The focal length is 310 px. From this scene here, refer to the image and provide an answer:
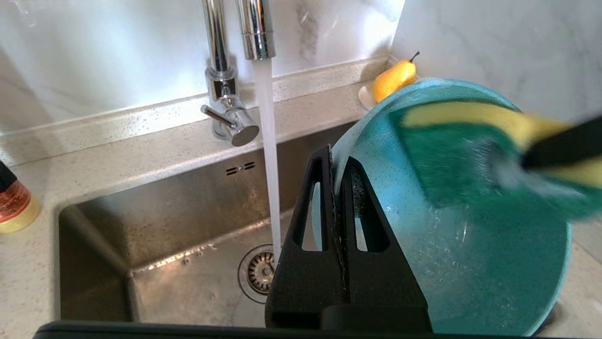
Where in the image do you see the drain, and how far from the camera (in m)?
(258, 270), 0.559 m

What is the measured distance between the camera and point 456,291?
0.493ft

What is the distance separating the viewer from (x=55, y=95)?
40.2cm

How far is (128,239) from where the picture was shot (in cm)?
48.5

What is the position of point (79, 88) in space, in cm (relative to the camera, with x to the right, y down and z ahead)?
(-29.8, -11.5, 40.9)

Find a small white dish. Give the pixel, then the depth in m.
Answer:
(366, 97), 0.610 m

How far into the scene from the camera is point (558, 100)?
42.2cm

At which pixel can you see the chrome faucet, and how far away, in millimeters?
[221,70], 423 millimeters

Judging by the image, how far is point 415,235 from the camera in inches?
6.61

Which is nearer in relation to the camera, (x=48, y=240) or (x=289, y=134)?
(x=48, y=240)

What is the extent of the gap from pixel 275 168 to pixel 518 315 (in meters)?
0.21

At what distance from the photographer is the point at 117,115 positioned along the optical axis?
0.45 m

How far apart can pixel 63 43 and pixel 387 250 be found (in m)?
0.46

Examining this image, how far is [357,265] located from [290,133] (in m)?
0.46

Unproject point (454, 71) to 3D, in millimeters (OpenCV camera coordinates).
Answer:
(276, -181, 537)

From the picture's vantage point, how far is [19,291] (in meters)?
0.32

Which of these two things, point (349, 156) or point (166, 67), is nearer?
point (349, 156)

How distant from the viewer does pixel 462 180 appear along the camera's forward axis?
0.523 feet

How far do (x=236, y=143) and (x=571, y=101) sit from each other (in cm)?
46.9
